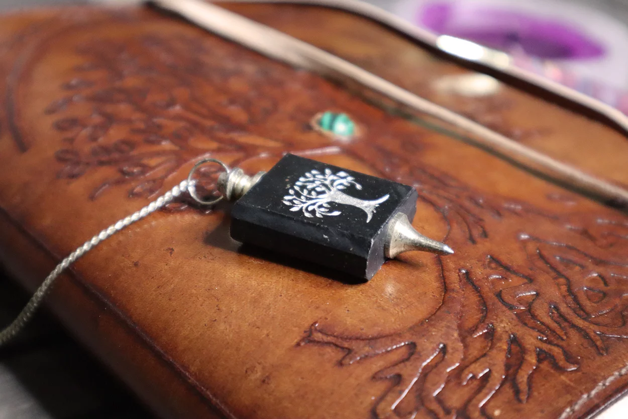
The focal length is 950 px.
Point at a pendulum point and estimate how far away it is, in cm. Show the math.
Position in the image: (409, 240)
Endpoints: (386, 233), (452, 252)
Span in the image = √((452 - 386)² + (252 - 233)²) = 69 px
True span ≈ 1.3 cm
Distance from the camera = focal length × true span / span in the image = 950 × 1.3 / 69 = 17.9 cm
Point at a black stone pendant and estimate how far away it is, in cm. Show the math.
Position in the image: (326, 215)
Endpoints: (218, 188), (450, 250)
Span in the image = √((450 - 218)² + (250 - 188)²) = 240 px
True span ≈ 4.6 cm
Distance from the camera = focal length × true span / span in the image = 950 × 4.6 / 240 = 18.2 cm
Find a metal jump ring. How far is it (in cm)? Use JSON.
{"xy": [193, 182], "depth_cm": 20.6}
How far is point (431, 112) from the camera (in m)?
0.247
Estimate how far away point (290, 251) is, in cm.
18.2
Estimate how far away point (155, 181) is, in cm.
20.7
